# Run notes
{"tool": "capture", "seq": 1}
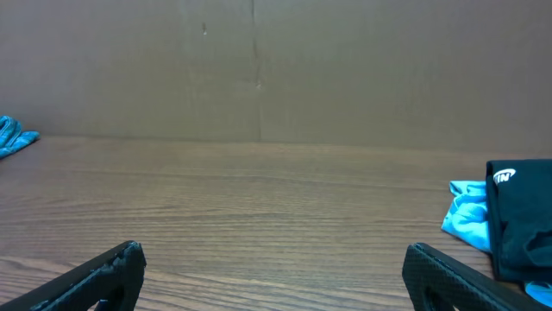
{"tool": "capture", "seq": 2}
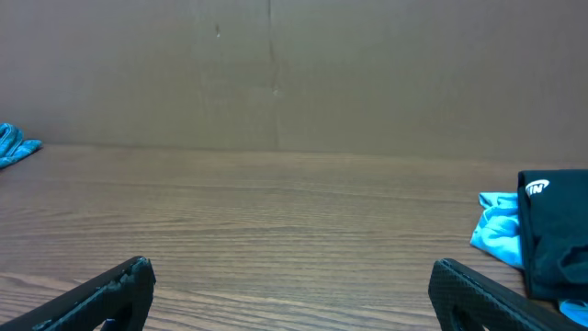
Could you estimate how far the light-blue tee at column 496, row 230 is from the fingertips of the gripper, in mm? The gap from the gripper tips to the light-blue tee at column 496, row 230 is around 369 millimetres.
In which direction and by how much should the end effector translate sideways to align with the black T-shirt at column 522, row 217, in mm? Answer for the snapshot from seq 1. Laterally, the black T-shirt at column 522, row 217 lies away from the gripper tips by 262 millimetres right.
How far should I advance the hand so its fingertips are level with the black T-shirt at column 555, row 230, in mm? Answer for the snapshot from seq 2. Along where the gripper points, the separation between its tips and the black T-shirt at column 555, row 230 is 171 millimetres.
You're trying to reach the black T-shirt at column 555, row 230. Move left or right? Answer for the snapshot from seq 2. With respect to the fingers, the black T-shirt at column 555, row 230 is located on the right.
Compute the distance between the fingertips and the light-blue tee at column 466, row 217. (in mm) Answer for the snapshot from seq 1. Measured at the fingertips, my distance to the light-blue tee at column 466, row 217 is 368 millimetres.
